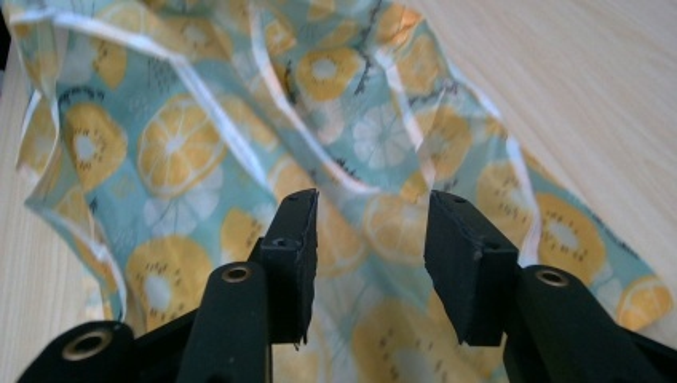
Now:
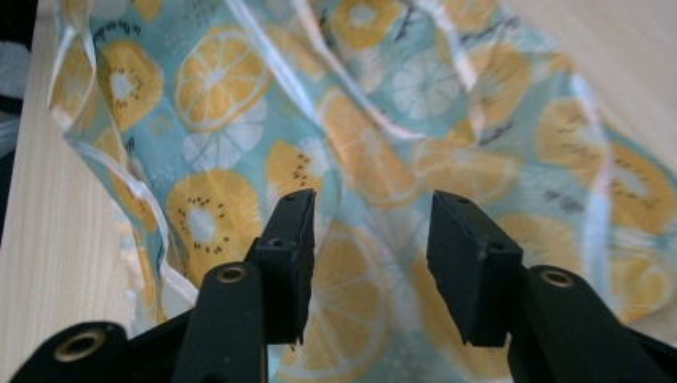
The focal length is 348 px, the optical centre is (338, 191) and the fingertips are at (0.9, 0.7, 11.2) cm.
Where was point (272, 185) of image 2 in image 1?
[226, 253]
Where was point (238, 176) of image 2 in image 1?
[195, 243]
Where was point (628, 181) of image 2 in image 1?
[560, 235]
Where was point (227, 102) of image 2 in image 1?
[186, 169]
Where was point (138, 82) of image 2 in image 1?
[102, 143]
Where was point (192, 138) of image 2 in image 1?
[153, 202]
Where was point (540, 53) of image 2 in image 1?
[478, 117]
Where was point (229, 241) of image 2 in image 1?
[183, 308]
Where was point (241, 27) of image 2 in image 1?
[197, 102]
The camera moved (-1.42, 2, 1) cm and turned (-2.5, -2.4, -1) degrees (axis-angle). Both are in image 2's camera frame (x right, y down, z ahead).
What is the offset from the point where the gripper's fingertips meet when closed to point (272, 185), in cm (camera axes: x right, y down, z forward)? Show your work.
In image 1: (226, 253)
Lens distortion: small
With the camera's turn undone = (226, 253) rotated by (2.5, 2.4, 1) degrees = (242, 235)
Parallax in y = 235 - 185 = 50 px
Pixels from centre = 235 - 191 = 44 px
Depth = (focal length * move down - pixels from centre * move ahead) / parallax = (348 * 2 - 44 * 1) / 50 = (696 - 44) / 50 = 652 / 50 = 13.0 cm
Right of the camera = (x - centre x) * depth / focal length = (272 - 338) * 13.0 / 348 = -2.5 cm
Down from the camera = (y - centre y) * depth / focal length = (185 - 191) * 13.0 / 348 = -0.2 cm
From the fingertips = (right, down, depth) - fingertips = (-2.5, -0.2, 13.0) - (0.9, 0.7, 11.2) = (-3.4, -0.9, 1.8) cm
If I closed now, would that point be between the fingertips? no
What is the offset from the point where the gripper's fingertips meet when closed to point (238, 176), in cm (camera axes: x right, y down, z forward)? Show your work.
In image 1: (195, 243)
Lens distortion: small
With the camera's turn undone = (195, 243) rotated by (2.5, 2.4, 1) degrees = (212, 225)
Parallax in y = 225 - 176 = 49 px
Pixels from centre = 225 - 191 = 34 px
Depth = (focal length * move down - pixels from centre * move ahead) / parallax = (348 * 2 - 34 * 1) / 49 = (696 - 34) / 49 = 662 / 49 = 13.5 cm
Right of the camera = (x - centre x) * depth / focal length = (238 - 338) * 13.5 / 348 = -3.9 cm
Down from the camera = (y - centre y) * depth / focal length = (176 - 191) * 13.5 / 348 = -0.6 cm
From the fingertips = (right, down, depth) - fingertips = (-3.9, -0.6, 13.5) - (0.9, 0.7, 11.2) = (-4.8, -1.3, 2.3) cm
If I closed now, would that point be between the fingertips? no
